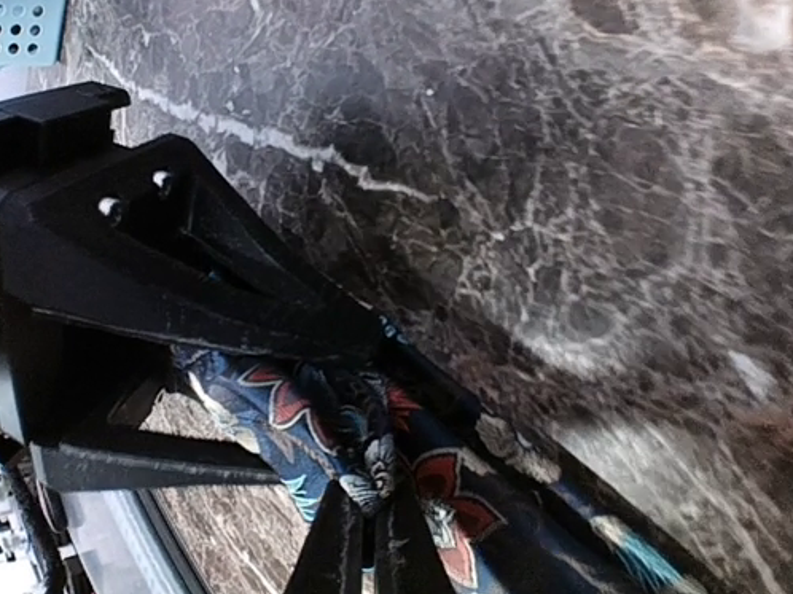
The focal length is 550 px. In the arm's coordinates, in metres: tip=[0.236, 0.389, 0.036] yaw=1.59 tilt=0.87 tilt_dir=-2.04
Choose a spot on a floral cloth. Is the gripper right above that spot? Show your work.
Floral cloth: pixel (527, 540)
Going straight down, the gripper lands at: (450, 456)
Error right in the image ≈ 0.027 m
Error up in the image ≈ -0.006 m
Image right, in the arm's axes = (cos(yaw), sin(yaw)) = (cos(1.59), sin(1.59)) = (-0.019, 1.000)
Image up, in the arm's axes = (-sin(yaw), cos(yaw)) = (-1.000, -0.019)
Move = error right * image right + error up * image up = 0.027 * (-0.019, 1.000) + (-0.006) * (-1.000, -0.019) = (0.005, 0.027) m
Goal = tip + move = (0.236, 0.389) + (0.005, 0.027) = (0.241, 0.416) m
Length of the move = sqrt(0.005^2 + 0.027^2) = 0.027 m
Lined up (within 0.02 m)? 0.027 >= 0.02, so no
